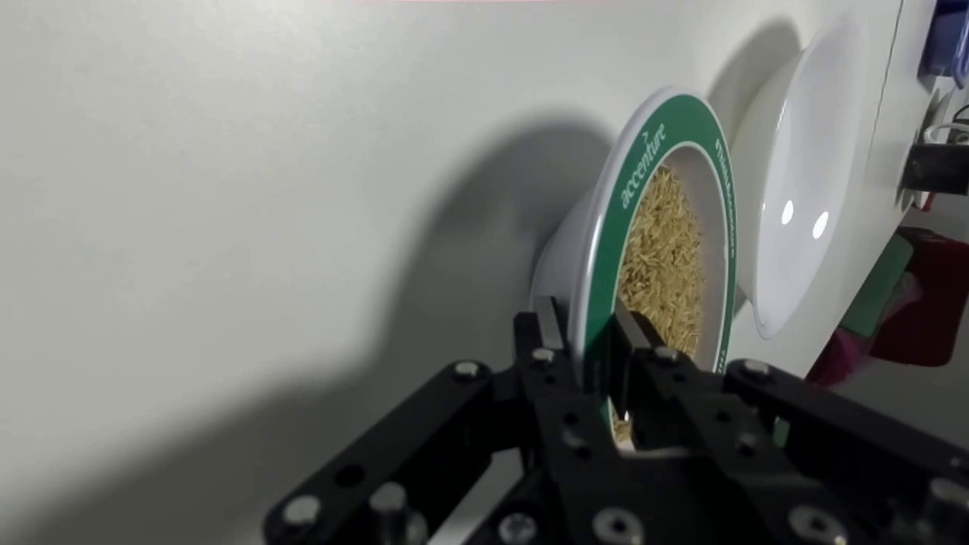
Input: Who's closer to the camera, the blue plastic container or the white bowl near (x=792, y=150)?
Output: white bowl
